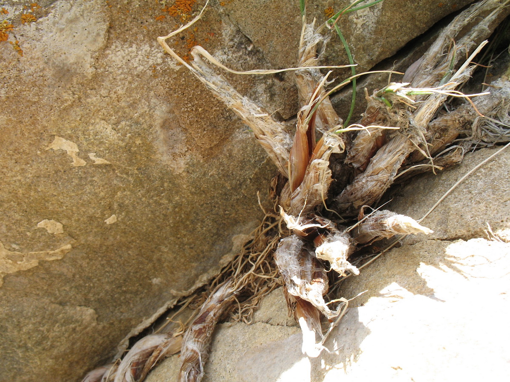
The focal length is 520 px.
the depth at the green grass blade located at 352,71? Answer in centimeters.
I'd say 25.4 cm.
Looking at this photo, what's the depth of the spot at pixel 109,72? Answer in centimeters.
That's 25.8 cm.
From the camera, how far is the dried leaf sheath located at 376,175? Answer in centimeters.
The depth is 25.4 cm.
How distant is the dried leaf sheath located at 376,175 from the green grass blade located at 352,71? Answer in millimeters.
Just about 53 mm.
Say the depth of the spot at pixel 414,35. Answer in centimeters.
The depth is 27.5 cm.
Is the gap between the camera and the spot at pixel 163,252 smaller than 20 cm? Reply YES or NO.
NO
